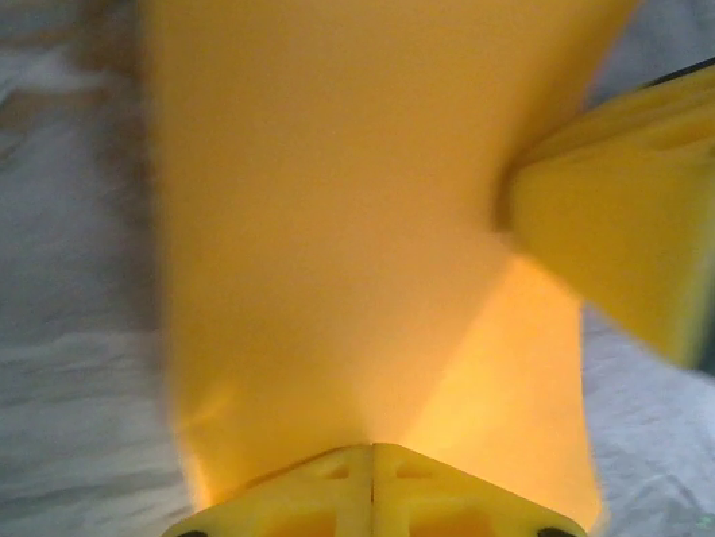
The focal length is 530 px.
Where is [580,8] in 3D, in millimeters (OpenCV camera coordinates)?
(45, -52, 105)

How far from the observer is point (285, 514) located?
0.071 metres

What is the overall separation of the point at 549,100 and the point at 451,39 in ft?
0.103

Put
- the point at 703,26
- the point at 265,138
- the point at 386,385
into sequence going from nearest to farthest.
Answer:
1. the point at 265,138
2. the point at 386,385
3. the point at 703,26

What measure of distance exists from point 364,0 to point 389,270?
40 mm

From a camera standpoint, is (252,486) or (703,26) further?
(703,26)

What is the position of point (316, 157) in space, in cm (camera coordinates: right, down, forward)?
(-0.6, -1.5, 7.4)

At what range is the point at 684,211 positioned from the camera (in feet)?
0.238

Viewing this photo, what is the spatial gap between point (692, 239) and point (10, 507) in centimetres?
9.2

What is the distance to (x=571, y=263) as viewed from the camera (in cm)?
9.3

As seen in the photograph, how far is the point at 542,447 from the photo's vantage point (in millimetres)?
140

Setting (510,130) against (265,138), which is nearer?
(265,138)

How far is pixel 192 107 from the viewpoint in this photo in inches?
2.43

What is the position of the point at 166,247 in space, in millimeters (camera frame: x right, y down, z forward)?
(-23, -2, 64)

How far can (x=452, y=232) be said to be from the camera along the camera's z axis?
0.314ft

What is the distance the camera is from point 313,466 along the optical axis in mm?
81

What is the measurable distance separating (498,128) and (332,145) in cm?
3.8

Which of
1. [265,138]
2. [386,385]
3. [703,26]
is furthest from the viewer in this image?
[703,26]

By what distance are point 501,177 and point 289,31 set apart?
51 mm

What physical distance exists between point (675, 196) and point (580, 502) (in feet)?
0.421

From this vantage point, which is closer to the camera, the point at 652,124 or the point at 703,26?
the point at 652,124

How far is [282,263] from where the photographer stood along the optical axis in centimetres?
7.4

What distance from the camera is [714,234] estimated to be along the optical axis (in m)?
0.071
